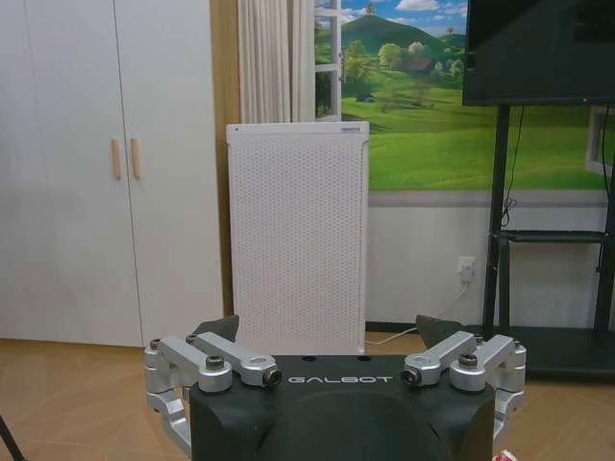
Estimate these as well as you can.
<question>How far is point (556,359) located from point (293,222) in m?</question>
<answer>1.26 m</answer>
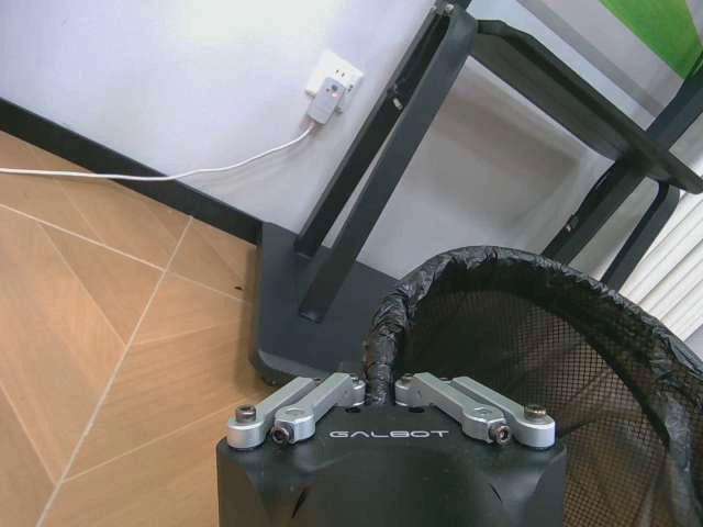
<question>How far is point (620,314) located from point (525,288) in m?</question>
<answer>0.06 m</answer>
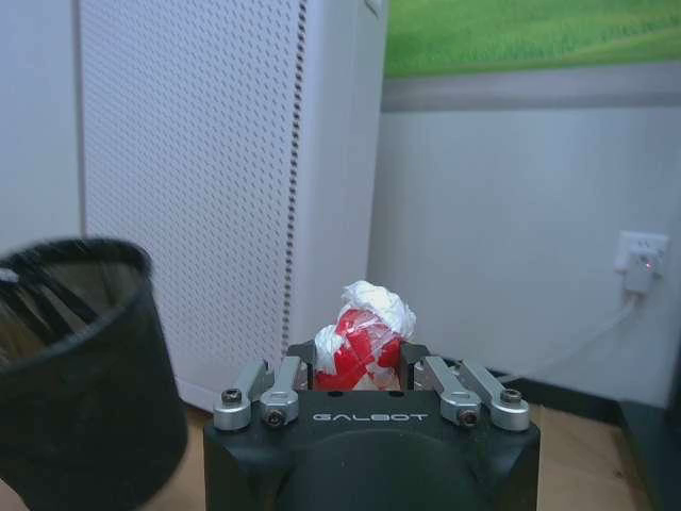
<question>How far is point (250,59) located from point (505,297) in m?</question>
<answer>0.78 m</answer>
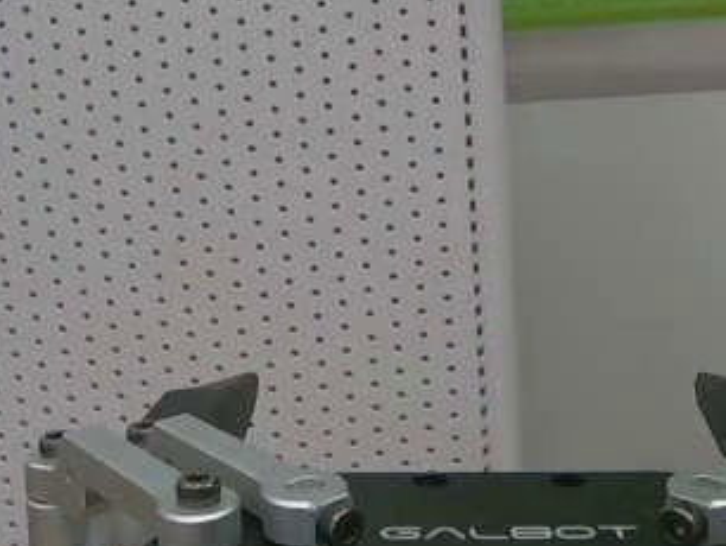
<question>How far is point (150,119) located from point (701,10) in m?</question>
<answer>0.72 m</answer>
